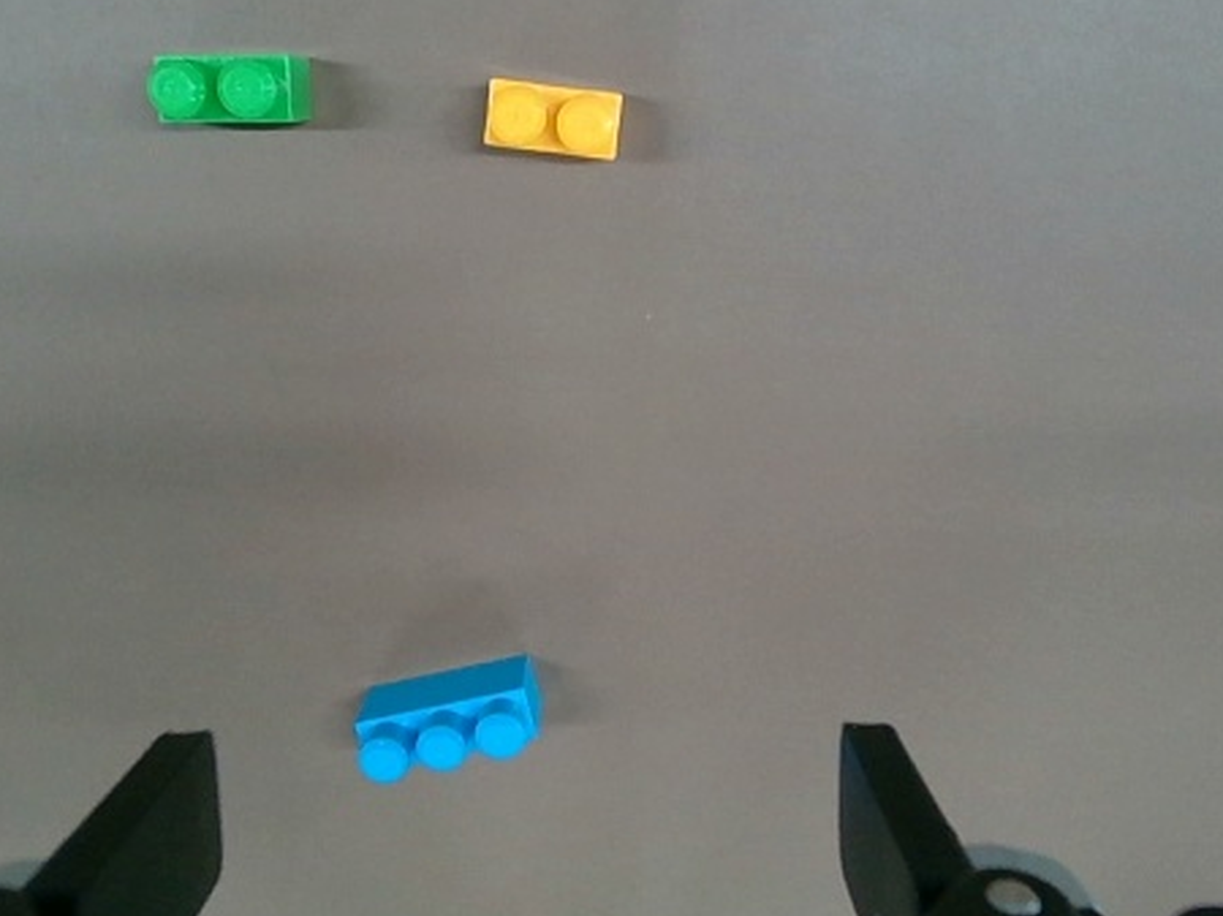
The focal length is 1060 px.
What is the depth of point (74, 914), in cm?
11.3
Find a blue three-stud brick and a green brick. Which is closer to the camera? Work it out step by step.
Blue three-stud brick: pixel (449, 718), depth ≈ 56.4 cm
Green brick: pixel (232, 91), depth ≈ 47.7 cm
Comparison: 47.7 < 56.4
Answer: green brick
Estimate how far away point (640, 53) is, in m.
0.524
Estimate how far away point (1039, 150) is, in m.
0.538
